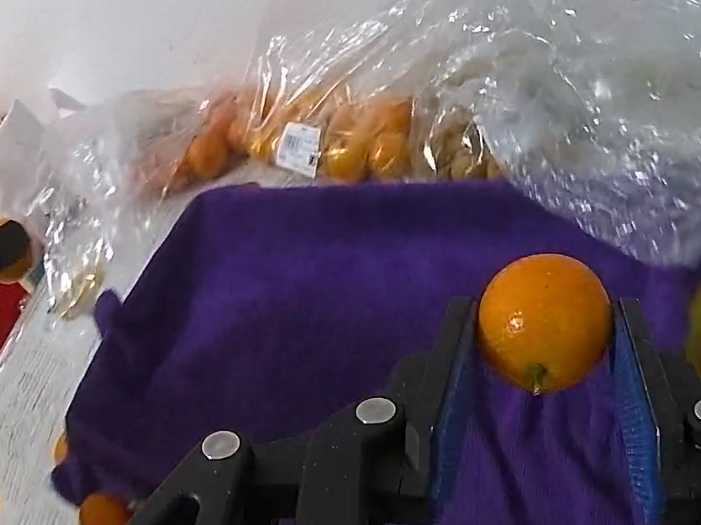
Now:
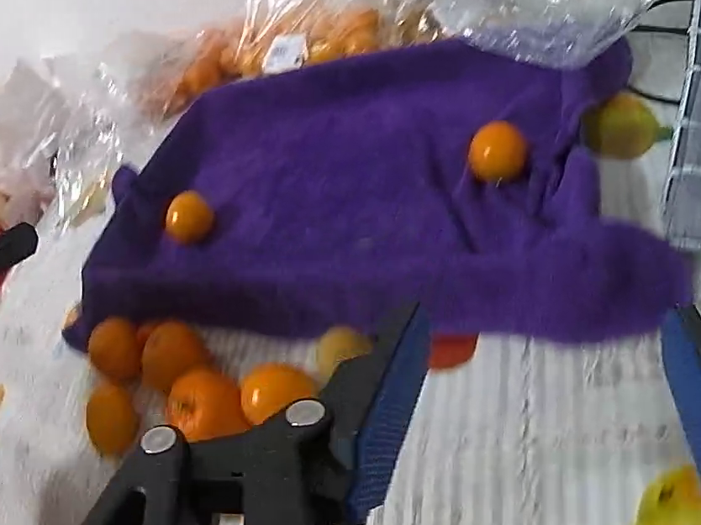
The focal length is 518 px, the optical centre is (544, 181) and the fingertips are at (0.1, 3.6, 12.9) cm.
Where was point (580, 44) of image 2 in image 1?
[675, 234]
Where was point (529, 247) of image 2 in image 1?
out of view
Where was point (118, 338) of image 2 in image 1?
[107, 516]
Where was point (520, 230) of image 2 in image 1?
[583, 506]
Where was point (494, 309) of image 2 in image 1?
out of view
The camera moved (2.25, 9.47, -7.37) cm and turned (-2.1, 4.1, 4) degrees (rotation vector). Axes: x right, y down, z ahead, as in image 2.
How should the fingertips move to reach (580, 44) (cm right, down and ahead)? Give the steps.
In image 1: (675, 234)
Lens distortion: small
With the camera's turn undone = (675, 234) rotated by (2.1, -4.1, -4) degrees = (639, 206)
Disparity in y = 206 - 44 = 162 px
Pixels from centre = 206 - 181 = 25 px
Depth = (focal length * move down - pixels from centre * move ahead) / disparity = (518 * 9.47 - 25 * (-7.37)) / 162 = (4905.46 - (-184.25)) / 162 = 5089.71 / 162 = 31.4 cm
Right of the camera ~ 2.2 cm
Down from the camera ~ -8.5 cm
Offset = (right, down, depth) - fingertips = (2.2, -8.5, 31.4) - (0.1, 3.6, 12.9) = (2.1, -12.1, 18.5) cm
Between the fingers? no
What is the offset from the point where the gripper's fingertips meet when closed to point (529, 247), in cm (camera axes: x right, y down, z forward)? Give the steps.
In image 1: out of view, so can't triangulate
Estimated depth ~ 22.8 cm
Right of the camera = (x - centre x) * depth / focal length = (529 - 544) * 22.8 / 518 = -0.7 cm
Down from the camera = (y - centre y) * depth / focal length = (247 - 181) * 22.8 / 518 = 2.9 cm
Offset = (right, down, depth) - fingertips = (-0.7, 2.9, 22.8) - (0.1, 3.6, 12.9) = (-0.8, -0.7, 9.9) cm
Between the fingers? no
